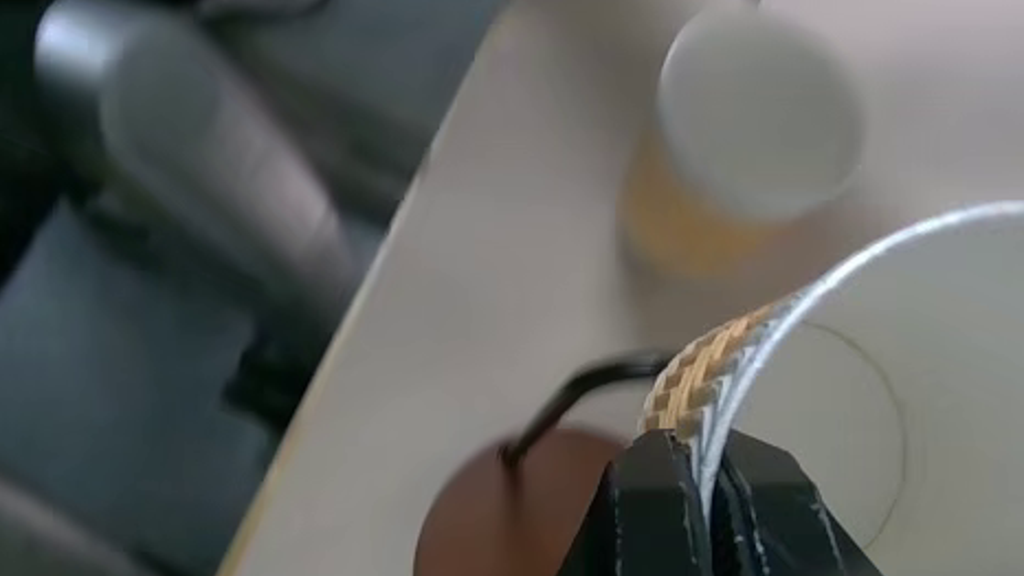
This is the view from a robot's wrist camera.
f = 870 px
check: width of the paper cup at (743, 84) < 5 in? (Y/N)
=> Y.
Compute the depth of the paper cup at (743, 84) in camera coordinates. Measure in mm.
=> Around 289 mm.
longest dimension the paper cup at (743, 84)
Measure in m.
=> I'd say 0.095 m.
